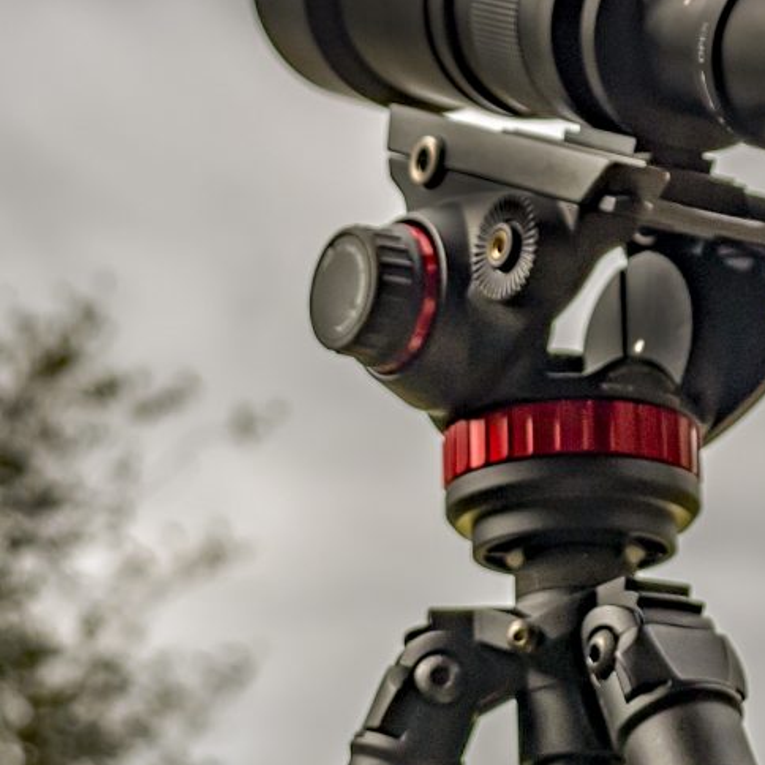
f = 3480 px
How long is the red ring on tripod head at [569, 433] please? Roughly is fine. Don't use digits.
eight centimetres
At what distance from the camera does the red ring on tripod head at [569, 433] appear? Roughly is fine. Don't use digits.
one hundred seven centimetres
What depth does the camera see the camera lens barrel at? Roughly is fine. Don't use digits.
one hundred ten centimetres
